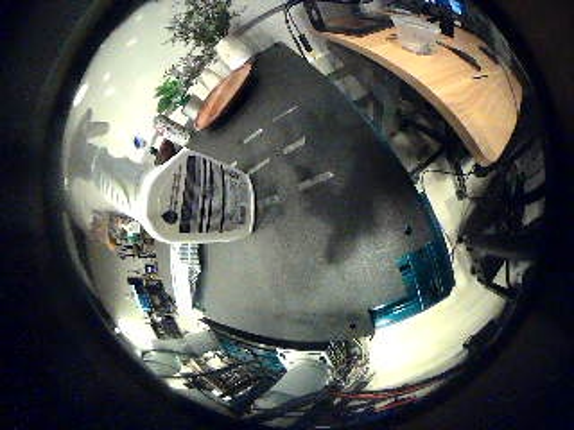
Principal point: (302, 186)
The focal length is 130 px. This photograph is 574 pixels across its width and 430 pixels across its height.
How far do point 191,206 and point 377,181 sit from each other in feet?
0.65

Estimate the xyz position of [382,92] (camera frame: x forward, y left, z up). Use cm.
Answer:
(39.3, -28.5, 33.2)

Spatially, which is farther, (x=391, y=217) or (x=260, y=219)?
(x=260, y=219)

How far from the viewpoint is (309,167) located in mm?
176

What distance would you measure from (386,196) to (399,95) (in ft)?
1.66

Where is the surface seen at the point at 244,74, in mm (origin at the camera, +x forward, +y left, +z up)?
(294, 172, 306)

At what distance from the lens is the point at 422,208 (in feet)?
0.37

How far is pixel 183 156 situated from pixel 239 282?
0.667 feet

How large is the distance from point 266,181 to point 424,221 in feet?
0.69

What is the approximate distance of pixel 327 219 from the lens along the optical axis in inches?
5.90

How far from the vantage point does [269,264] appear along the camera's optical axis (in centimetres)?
16.2

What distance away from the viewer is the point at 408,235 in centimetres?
11.2

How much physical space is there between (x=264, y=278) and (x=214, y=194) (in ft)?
0.44

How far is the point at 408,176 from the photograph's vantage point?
0.13 m

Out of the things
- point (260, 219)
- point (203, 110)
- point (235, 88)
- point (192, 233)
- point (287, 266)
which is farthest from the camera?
point (203, 110)

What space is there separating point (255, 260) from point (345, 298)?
0.13 m

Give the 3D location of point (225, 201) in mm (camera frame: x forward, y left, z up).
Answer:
(146, 97, -24)

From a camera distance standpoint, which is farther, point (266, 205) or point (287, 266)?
point (266, 205)

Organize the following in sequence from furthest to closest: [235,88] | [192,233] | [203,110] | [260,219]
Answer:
1. [203,110]
2. [235,88]
3. [260,219]
4. [192,233]

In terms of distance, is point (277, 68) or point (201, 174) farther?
point (277, 68)

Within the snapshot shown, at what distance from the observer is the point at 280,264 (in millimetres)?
157

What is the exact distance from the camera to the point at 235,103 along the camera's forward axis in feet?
1.06

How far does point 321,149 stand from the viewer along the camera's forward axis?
0.575 ft
